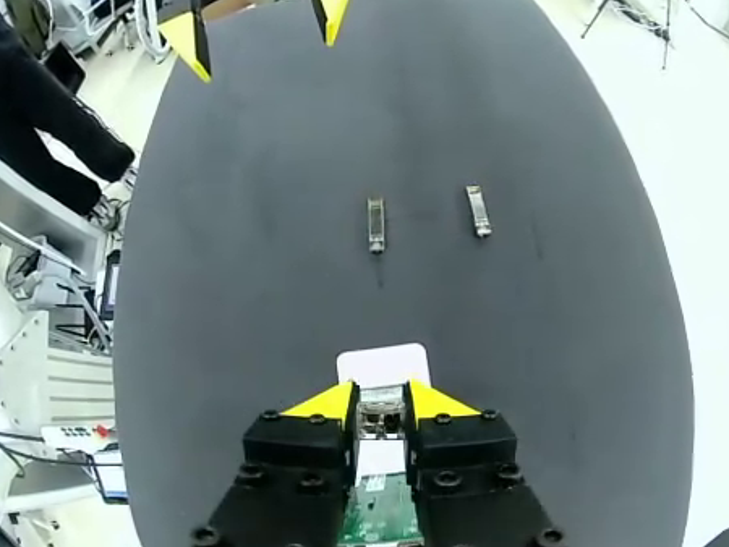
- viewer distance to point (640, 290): 11.1 inches
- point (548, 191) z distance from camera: 12.8 inches
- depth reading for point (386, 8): 17.5 inches
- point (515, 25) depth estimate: 16.2 inches
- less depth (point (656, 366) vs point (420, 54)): Point (656, 366)
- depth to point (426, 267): 12.6 inches
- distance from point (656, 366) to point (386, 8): 25.3 inches
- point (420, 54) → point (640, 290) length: 16.4 inches
